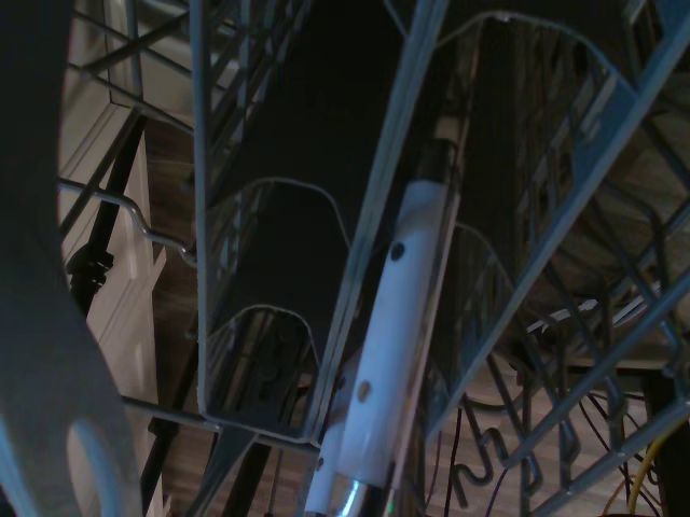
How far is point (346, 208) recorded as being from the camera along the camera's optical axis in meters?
0.170

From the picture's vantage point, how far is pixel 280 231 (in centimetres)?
23.0

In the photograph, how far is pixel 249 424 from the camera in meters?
0.246

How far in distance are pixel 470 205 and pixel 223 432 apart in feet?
0.448

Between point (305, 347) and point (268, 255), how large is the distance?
0.059 metres

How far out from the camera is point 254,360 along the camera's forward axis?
262 mm

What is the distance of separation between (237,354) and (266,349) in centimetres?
1.2

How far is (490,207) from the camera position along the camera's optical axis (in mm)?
177

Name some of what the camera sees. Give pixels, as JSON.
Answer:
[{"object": "fork", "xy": [394, 324]}]

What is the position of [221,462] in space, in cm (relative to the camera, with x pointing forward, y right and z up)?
(24.1, -4.9, -7.5)

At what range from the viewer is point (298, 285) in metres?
0.218

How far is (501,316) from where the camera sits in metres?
0.175

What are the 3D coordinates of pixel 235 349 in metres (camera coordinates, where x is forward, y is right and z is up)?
(0.262, -0.048, -0.035)

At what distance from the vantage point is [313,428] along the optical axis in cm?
23.8
